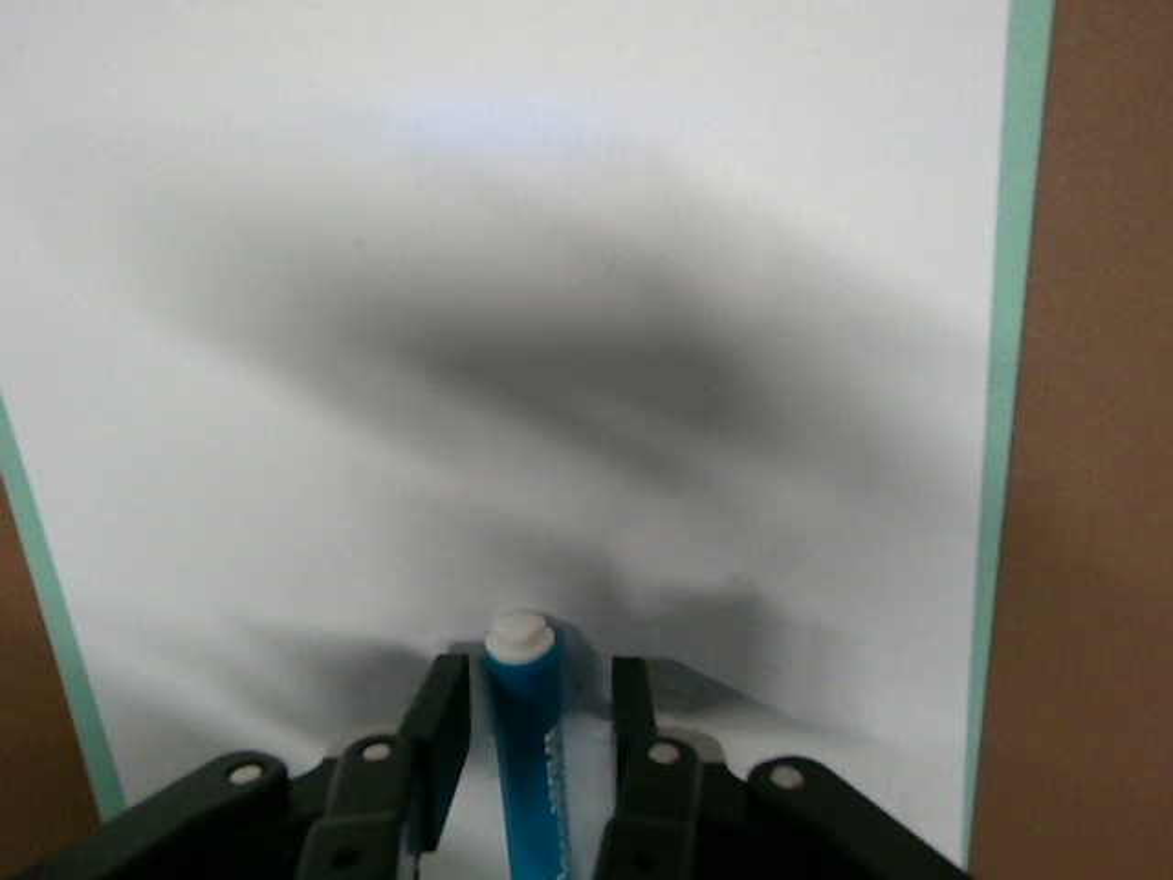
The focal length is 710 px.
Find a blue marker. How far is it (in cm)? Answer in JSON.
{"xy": [530, 734], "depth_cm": 15.6}
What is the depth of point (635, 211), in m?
0.138
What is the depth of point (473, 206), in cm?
13.9
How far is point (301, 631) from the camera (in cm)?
16.6
